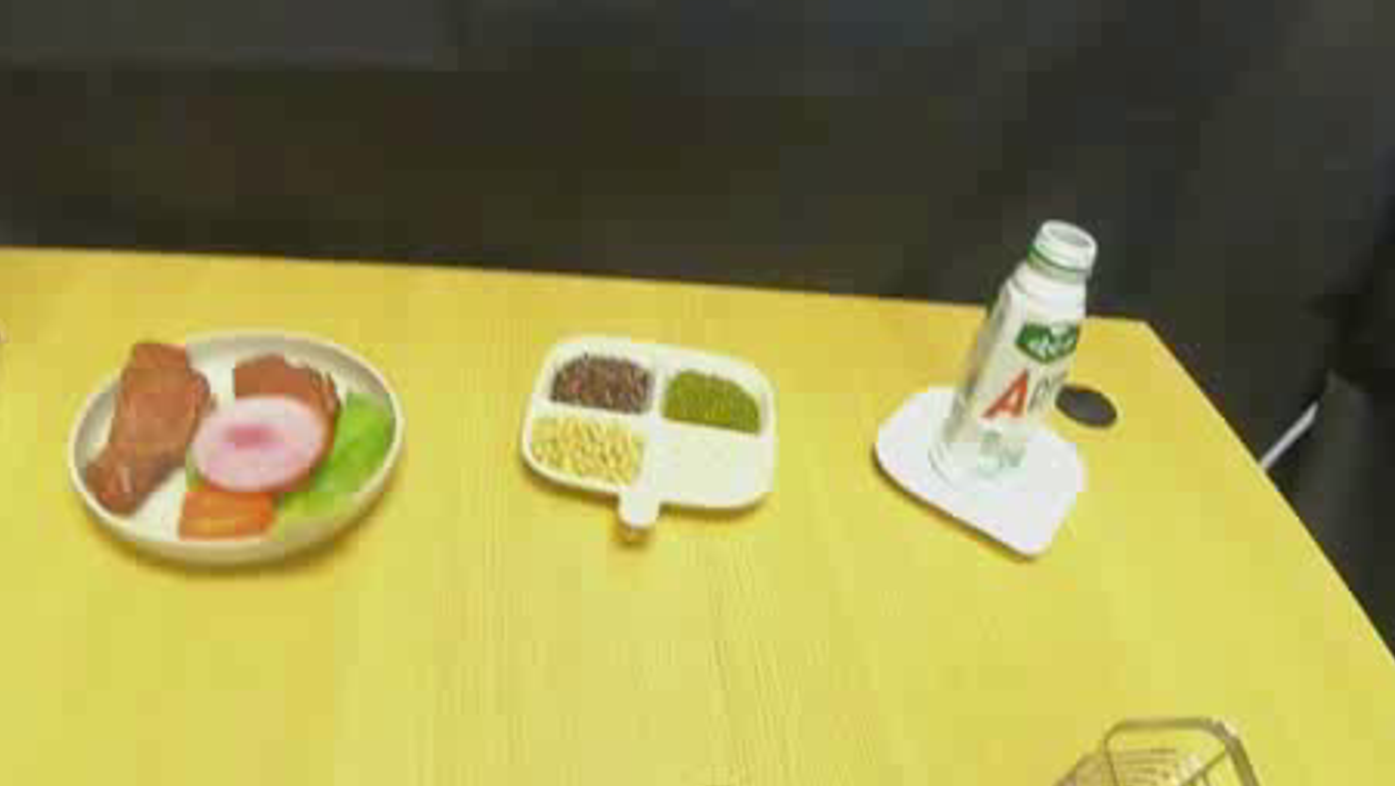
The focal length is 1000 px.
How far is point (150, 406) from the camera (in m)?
0.523
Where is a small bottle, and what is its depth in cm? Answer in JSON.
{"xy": [1037, 317], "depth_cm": 56.9}
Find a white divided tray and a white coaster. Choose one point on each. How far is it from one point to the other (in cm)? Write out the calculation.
White divided tray: at (706, 465), depth ~ 62.1 cm
White coaster: at (1009, 502), depth ~ 64.1 cm
Offset across the image ~ 21.0 cm
Depth offset = 64.1 - 62.1 = 2.0 cm
Total distance = sqrt(offset across the image**2 + depth offset**2) = sqrt(21.0**2 + 2.0**2) = 21.1 cm
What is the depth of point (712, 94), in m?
0.726
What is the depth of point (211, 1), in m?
0.619
